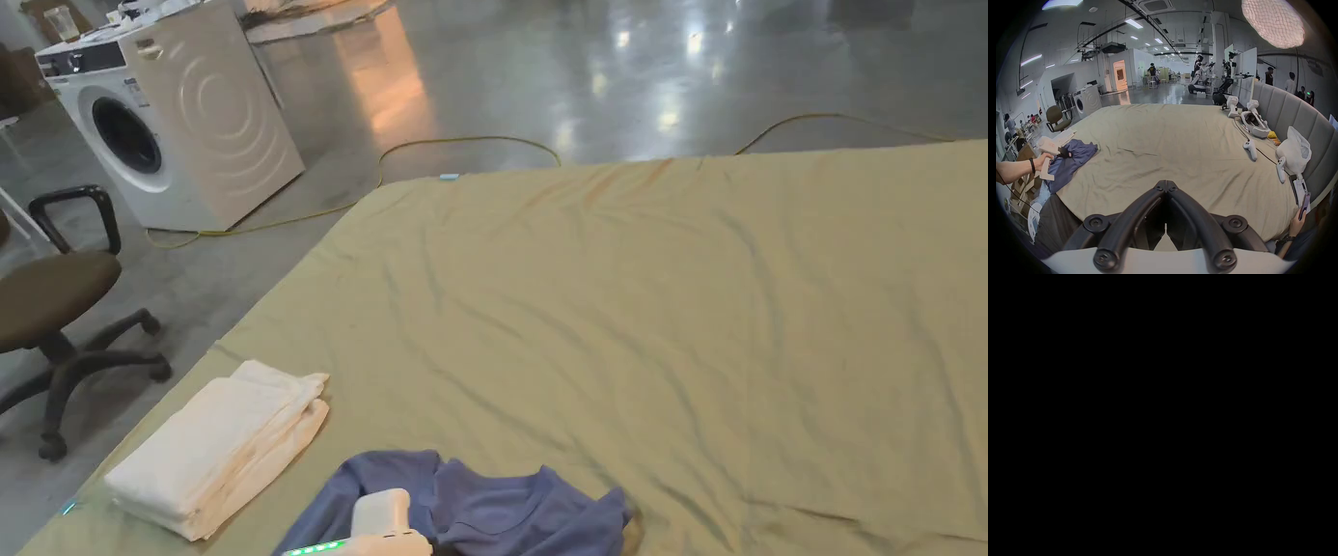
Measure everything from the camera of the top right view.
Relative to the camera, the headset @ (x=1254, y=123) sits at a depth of 61 cm.
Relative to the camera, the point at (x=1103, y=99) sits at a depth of 445 cm.
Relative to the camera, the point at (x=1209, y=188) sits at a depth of 29 cm.
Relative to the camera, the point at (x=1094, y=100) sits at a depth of 215 cm.
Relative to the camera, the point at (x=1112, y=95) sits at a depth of 522 cm.
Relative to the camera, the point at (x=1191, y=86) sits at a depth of 354 cm.
